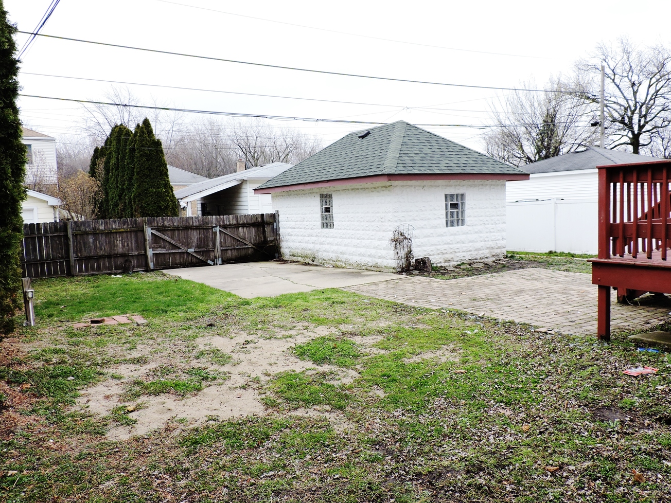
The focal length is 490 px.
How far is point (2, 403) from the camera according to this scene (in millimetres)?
4224

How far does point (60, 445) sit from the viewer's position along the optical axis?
354 centimetres

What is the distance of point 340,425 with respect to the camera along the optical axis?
3.78 meters

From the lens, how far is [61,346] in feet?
20.6

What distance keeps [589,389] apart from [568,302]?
13.9ft

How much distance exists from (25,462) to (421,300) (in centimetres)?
662

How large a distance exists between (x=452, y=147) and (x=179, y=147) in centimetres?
4054

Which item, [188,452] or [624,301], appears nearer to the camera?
[188,452]

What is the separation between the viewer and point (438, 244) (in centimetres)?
1335

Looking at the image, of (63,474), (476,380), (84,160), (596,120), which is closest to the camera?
(63,474)

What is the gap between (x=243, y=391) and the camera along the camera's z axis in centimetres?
460

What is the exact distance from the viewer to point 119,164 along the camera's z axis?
2188 cm

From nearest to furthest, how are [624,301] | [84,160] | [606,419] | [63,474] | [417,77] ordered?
[63,474]
[606,419]
[624,301]
[417,77]
[84,160]

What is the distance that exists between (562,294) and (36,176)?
106 ft

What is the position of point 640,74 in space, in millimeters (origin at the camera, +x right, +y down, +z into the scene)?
(21035, -12200, 33303)

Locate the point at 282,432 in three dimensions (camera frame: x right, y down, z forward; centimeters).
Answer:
(-40, 137, 368)

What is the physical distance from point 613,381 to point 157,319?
6.42 m

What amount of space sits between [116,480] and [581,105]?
3646 centimetres

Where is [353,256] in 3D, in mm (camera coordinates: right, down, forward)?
(528, 140, 14046)

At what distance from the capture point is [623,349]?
530 centimetres

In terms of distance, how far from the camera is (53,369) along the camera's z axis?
17.4 feet

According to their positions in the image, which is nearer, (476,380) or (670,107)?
(476,380)

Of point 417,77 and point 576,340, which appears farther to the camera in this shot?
point 417,77
